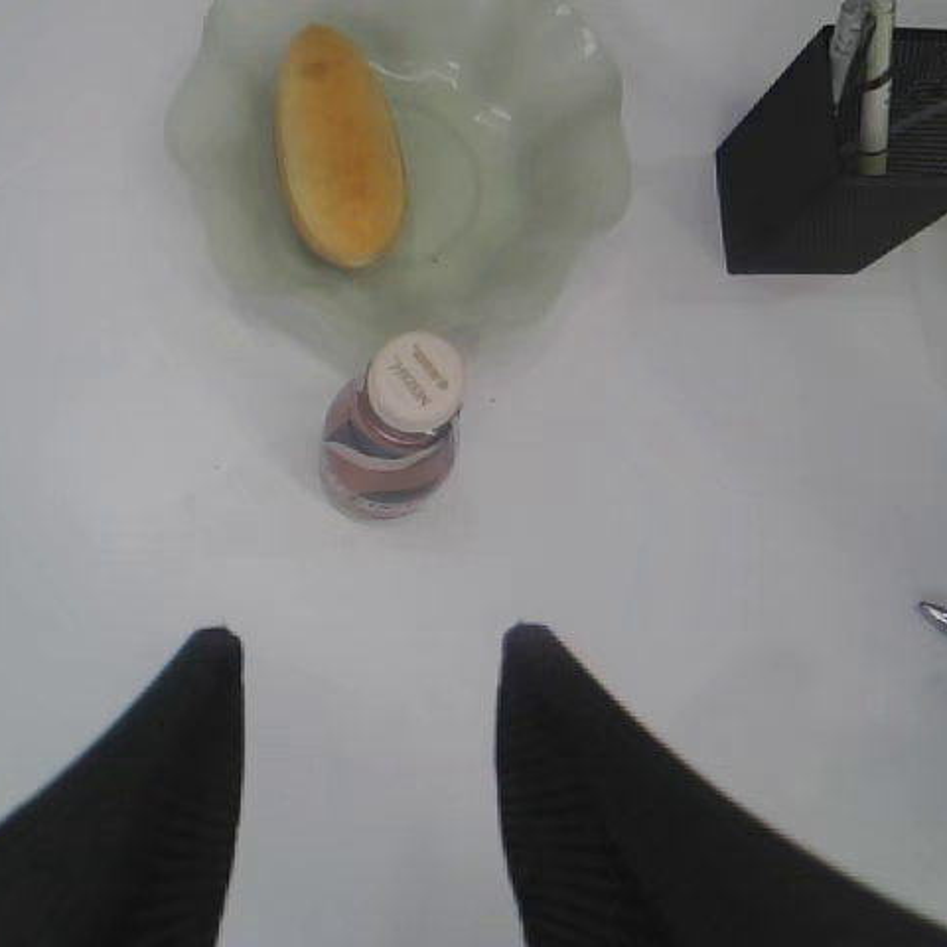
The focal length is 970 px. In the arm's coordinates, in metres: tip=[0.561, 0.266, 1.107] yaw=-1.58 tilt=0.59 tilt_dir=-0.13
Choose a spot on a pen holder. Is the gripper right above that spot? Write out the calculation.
Pen holder: at (801, 212)
Spot straight below the gripper: (302, 669)
Error right in the picture: about 0.221 m
Error up in the picture: about 0.205 m
Picture right, in the arm's axes = (cos(yaw), sin(yaw)) = (cos(-1.58), sin(-1.58)) = (-0.009, -1.000)
Picture up, in the arm's axes = (-sin(yaw), cos(yaw)) = (1.000, -0.009)
Move = error right * picture right + error up * picture up = 0.221 * (-0.009, -1.000) + 0.205 * (1.000, -0.009) = (0.203, -0.223) m
Target = tip + move = (0.561, 0.266) + (0.203, -0.223) = (0.764, 0.043) m
Length of the move = sqrt(0.203^2 + (-0.223)^2) = 0.302 m
Lined up (within 0.02 m)? 0.302 >= 0.02, so no
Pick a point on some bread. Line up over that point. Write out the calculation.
Bread: at (342, 168)
Spot straight below the gripper: (302, 669)
Error right in the picture: about 0.012 m
Error up in the picture: about 0.222 m
Picture right, in the arm's axes = (cos(yaw), sin(yaw)) = (cos(-1.58), sin(-1.58)) = (-0.009, -1.000)
Picture up, in the arm's axes = (-sin(yaw), cos(yaw)) = (1.000, -0.009)
Move = error right * picture right + error up * picture up = 0.012 * (-0.009, -1.000) + 0.222 * (1.000, -0.009) = (0.222, -0.014) m
Target = tip + move = (0.561, 0.266) + (0.222, -0.014) = (0.783, 0.252) m
Length of the move = sqrt(0.222^2 + (-0.014)^2) = 0.222 m
Lined up to begin with (within 0.02 m)? 0.222 >= 0.02, so no
